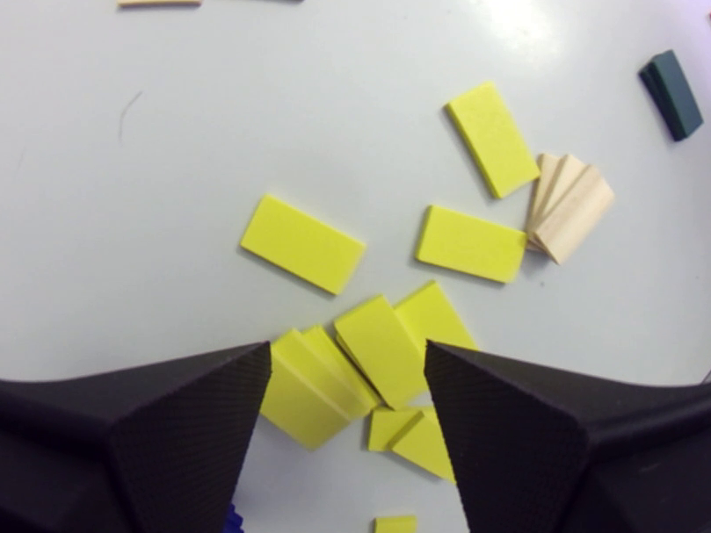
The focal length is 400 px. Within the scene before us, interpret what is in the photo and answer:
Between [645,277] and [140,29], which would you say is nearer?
[140,29]

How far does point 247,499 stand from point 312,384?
91 millimetres

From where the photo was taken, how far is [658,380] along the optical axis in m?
0.175

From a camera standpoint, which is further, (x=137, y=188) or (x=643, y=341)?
(x=643, y=341)

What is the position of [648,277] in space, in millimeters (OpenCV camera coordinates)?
(147, 8, 161)

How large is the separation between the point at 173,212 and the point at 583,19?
7.79 inches

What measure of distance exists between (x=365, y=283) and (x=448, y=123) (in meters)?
0.069

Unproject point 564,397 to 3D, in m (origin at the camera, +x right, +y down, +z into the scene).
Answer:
(0.038, 0.024, 0.063)

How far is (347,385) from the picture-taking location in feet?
0.453

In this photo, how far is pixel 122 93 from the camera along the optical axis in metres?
0.131

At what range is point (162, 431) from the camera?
62 mm

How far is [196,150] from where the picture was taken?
0.138 metres

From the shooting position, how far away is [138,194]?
140 mm

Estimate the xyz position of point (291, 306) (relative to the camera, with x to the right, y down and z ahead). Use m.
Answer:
(-0.025, 0.015, 0.152)

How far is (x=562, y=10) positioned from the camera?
13.4cm

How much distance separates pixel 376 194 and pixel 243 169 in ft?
0.164

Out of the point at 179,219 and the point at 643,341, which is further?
the point at 643,341

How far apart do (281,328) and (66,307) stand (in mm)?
102

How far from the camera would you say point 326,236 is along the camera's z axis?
14.3 centimetres

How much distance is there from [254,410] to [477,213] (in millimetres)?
108

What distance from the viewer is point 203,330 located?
0.497 feet
